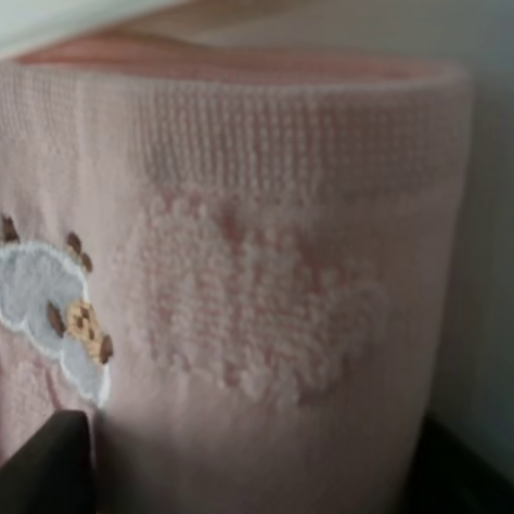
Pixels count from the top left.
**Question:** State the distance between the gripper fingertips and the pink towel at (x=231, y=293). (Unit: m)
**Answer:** 0.039 metres

